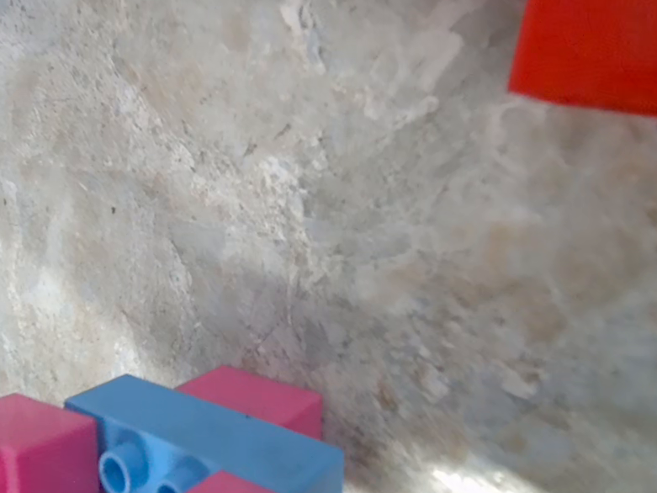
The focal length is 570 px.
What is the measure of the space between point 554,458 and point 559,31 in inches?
2.87

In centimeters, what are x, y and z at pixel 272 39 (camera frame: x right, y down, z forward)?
(-1.3, -4.3, 12.8)

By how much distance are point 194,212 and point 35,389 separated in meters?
0.10

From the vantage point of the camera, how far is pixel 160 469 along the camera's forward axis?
10.9 cm

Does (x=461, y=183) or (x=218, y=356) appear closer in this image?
(x=461, y=183)

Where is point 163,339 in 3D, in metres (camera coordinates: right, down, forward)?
(-0.048, 0.025, 0.158)

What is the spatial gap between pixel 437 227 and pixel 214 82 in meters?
0.06

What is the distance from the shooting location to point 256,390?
0.13m

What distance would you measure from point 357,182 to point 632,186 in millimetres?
49

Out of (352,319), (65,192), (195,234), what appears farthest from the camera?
(65,192)

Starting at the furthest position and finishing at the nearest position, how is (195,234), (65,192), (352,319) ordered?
(65,192)
(195,234)
(352,319)

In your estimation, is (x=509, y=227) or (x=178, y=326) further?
(x=178, y=326)

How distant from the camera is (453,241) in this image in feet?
0.37

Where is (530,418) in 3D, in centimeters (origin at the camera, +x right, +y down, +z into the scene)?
(3.7, 3.1, 11.1)

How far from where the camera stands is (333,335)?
130mm

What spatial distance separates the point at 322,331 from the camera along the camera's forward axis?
131mm

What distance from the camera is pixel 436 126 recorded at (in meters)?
0.11

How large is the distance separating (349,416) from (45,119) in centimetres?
12.7

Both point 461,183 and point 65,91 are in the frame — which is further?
point 65,91

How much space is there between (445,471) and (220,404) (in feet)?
0.16

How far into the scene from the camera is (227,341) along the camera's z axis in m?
0.15

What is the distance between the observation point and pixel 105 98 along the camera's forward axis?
157mm

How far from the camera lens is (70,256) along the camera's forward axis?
175mm
